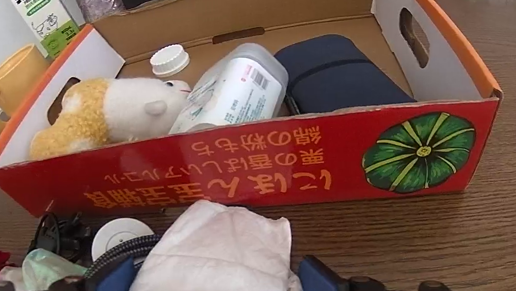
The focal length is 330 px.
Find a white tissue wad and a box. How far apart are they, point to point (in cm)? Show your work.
White tissue wad: pixel (217, 287), depth: about 11.7 cm
Box: pixel (344, 154), depth: about 14.5 cm
Difference across the image: about 7.8 cm
Depth difference = 14.5 - 11.7 = 2.8 cm
Total distance = sqrt(difference across the image^2 + depth difference^2) = sqrt(7.8^2 + 2.8^2) = 8.3 cm
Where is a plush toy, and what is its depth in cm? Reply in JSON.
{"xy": [101, 111], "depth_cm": 24.1}
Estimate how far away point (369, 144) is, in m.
0.137
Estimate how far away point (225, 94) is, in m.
0.174
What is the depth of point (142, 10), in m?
0.324
